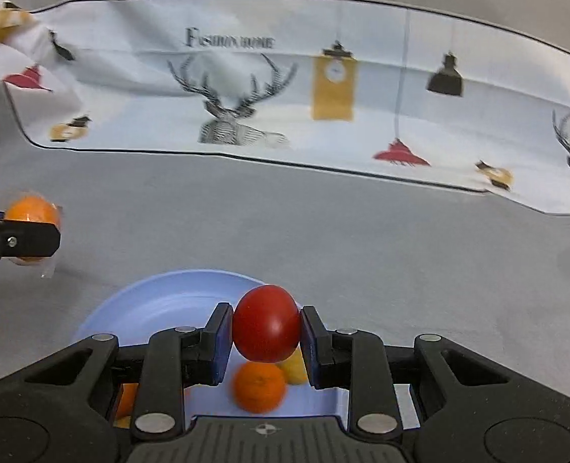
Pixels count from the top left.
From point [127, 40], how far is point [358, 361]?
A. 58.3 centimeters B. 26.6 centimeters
A
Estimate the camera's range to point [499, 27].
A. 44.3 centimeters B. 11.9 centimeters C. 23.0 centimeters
A
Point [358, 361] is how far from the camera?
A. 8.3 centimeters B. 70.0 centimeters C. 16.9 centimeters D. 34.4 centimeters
A
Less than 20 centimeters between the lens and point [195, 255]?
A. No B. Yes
A
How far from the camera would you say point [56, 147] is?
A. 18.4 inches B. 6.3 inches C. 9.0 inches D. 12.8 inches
A
